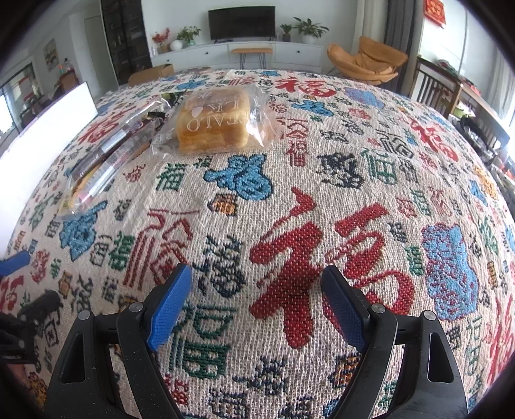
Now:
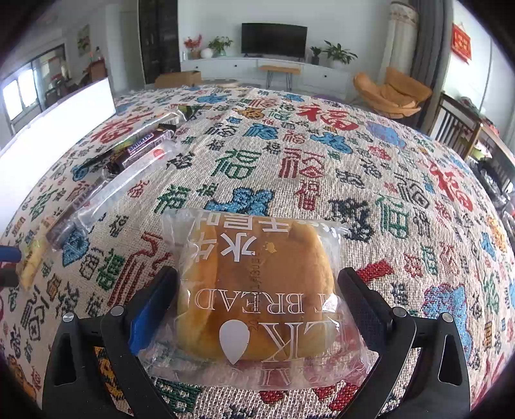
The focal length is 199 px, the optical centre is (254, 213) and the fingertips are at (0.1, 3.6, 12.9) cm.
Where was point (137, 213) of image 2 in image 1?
[140, 194]
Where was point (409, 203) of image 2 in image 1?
[394, 154]
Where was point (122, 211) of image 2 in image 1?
[123, 195]
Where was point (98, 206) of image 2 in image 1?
[99, 195]
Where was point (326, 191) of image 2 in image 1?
[314, 149]
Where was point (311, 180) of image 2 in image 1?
[298, 140]
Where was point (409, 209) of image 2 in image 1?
[394, 159]
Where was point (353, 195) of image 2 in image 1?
[339, 149]
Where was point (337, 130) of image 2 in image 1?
[316, 97]
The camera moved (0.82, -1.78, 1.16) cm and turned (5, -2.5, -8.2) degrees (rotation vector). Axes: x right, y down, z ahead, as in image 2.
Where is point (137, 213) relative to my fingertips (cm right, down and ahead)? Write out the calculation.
Match in image 1: (140, 194)
Lens distortion: large, but it mostly cancels out here
Corrected for the turn = (140, 194) rotated by (-5, 2.5, 8.2) degrees = (155, 197)
Shift in x = 155 - 137 = 18 px
Pixels from centre = 155 - 254 = -99 px
Depth = (focal length · move right - pixels from centre · move ahead) / shift = (199 · 0.82 - (-99) · 1.16) / 18 = (163.18 - (-114.84)) / 18 = 278.02 / 18 = 15.4 cm
Right of the camera ≈ -10.3 cm
Down from the camera ≈ 0.0 cm
From the fingertips = (right, down, depth) - fingertips = (-10.3, 0.0, 15.4) - (0.1, 3.6, 12.9) = (-10.4, -3.6, 2.5) cm
Between the fingers? no
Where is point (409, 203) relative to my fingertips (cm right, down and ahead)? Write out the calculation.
Match in image 1: (394, 154)
Lens distortion: too large to triangulate
Depth ≈ 17.0 cm
Right of the camera ≈ 17.0 cm
Down from the camera ≈ -1.1 cm
From the fingertips = (right, down, depth) - fingertips = (17.0, -1.1, 17.0) - (0.1, 3.6, 12.9) = (16.9, -4.7, 4.1) cm
Between the fingers? no
